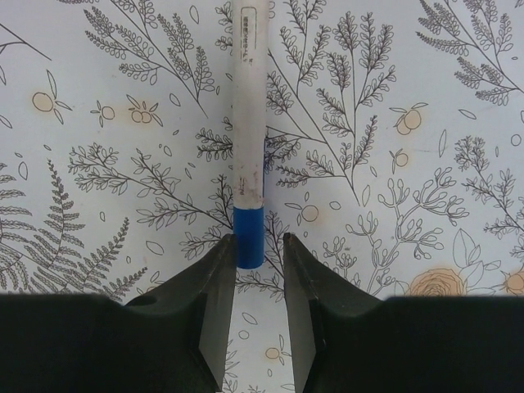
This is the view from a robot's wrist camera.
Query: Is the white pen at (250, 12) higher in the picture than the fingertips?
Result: yes
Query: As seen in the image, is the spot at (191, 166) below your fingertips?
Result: no
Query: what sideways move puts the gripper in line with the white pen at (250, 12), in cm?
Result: left by 0.4 centimeters
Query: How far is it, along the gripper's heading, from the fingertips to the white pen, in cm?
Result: 5.7 centimeters
